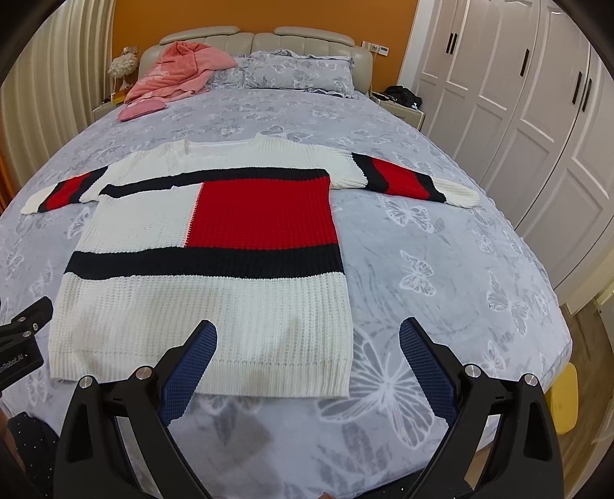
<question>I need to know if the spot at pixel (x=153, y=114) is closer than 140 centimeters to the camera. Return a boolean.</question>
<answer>true</answer>
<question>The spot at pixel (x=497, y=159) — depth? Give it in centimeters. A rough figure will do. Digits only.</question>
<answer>101</answer>
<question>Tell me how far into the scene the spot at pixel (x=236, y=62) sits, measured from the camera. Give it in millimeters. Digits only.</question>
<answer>1065</answer>
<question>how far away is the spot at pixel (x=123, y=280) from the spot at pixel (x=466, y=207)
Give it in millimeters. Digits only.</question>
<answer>697</answer>
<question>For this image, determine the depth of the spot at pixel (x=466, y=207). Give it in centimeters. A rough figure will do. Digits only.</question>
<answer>49</answer>
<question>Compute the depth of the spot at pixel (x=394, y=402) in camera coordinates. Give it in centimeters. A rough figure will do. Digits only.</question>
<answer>20</answer>
